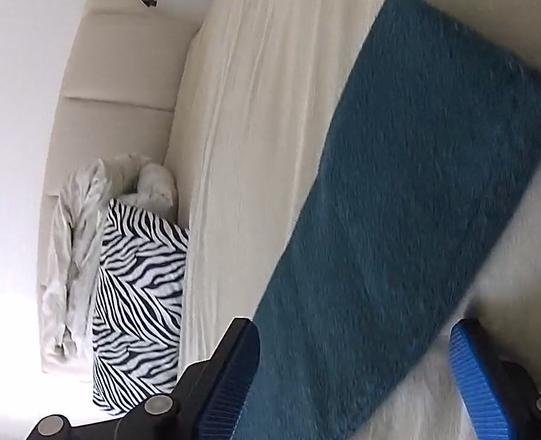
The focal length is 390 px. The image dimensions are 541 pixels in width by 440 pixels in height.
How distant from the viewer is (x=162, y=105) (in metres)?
1.830

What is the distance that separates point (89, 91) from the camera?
1.731 meters

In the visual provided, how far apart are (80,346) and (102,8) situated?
1567mm

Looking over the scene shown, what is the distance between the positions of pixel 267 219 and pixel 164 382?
2.292 ft

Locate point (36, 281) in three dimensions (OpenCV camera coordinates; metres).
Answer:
(-1.295, 0.304, 1.883)

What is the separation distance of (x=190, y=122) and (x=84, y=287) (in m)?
0.549

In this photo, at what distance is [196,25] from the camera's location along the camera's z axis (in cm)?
181.0

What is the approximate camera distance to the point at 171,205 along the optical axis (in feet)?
3.142

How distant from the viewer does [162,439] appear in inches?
3.01

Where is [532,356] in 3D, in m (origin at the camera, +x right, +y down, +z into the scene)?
(0.085, 0.046, 0.105)

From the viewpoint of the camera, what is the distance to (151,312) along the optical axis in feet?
2.841

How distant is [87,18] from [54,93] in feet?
1.320

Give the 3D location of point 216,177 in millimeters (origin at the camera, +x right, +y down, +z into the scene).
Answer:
(-81, -63, 589)

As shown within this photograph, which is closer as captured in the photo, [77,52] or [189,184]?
[189,184]

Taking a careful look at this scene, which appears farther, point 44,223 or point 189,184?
point 44,223

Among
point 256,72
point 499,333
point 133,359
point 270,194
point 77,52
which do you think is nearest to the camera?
point 499,333

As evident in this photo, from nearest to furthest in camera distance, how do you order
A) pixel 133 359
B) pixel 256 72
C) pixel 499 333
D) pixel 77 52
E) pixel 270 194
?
pixel 499 333, pixel 270 194, pixel 256 72, pixel 133 359, pixel 77 52

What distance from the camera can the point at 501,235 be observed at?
127mm

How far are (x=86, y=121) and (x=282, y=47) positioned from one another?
1666mm

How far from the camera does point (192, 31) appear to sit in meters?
1.808

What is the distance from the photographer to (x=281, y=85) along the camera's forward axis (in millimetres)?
381

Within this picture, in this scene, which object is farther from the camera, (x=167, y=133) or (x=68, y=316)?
(x=167, y=133)

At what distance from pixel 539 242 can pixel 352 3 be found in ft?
0.759
